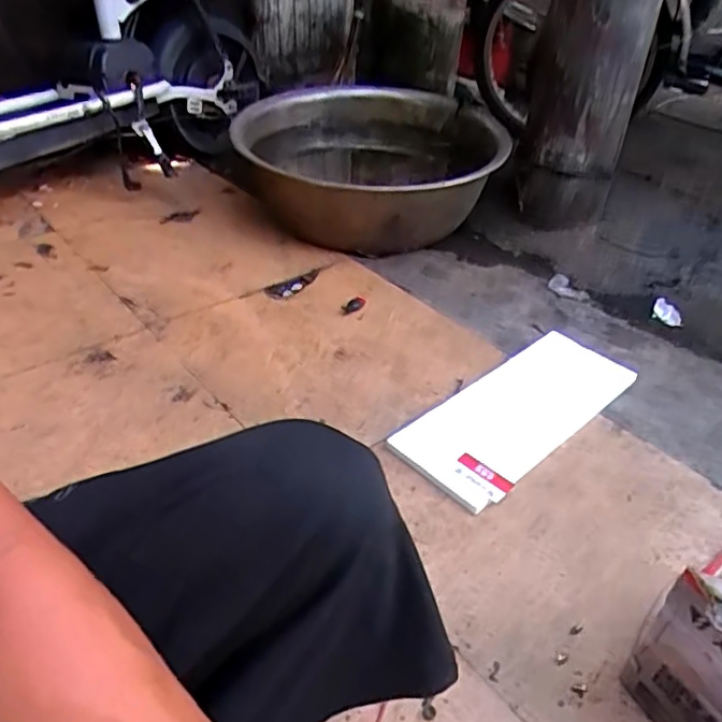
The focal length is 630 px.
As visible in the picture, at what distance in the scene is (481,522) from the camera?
86.7cm

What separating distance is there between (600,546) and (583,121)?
108.0cm

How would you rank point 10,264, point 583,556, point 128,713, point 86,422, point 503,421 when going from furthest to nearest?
point 10,264
point 503,421
point 86,422
point 583,556
point 128,713

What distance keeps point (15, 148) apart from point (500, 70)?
1986 millimetres

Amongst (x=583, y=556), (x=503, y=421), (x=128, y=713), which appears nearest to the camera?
(x=128, y=713)

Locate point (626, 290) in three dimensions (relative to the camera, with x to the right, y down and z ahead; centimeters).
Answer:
(61.0, -16.1, 145.1)

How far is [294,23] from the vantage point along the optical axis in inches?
88.68

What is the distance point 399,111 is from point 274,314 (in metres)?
0.903

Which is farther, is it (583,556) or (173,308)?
(173,308)

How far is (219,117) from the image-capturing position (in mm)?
1861

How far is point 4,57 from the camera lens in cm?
169.2

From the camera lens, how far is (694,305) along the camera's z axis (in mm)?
1382

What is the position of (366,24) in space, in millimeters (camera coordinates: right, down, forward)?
(22, -1233, 2316)

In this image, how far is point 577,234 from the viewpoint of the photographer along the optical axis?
162.8cm

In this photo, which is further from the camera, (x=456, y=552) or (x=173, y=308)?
(x=173, y=308)

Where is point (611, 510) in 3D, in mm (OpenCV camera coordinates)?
(359, 215, 905)

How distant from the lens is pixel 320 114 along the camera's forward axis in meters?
1.745

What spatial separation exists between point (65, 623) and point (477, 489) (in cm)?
70.3

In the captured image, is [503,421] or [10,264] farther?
[10,264]

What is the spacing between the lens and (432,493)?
2.972 feet

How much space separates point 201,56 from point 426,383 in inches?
47.77

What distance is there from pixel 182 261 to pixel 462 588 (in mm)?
1003

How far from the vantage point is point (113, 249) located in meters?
1.489
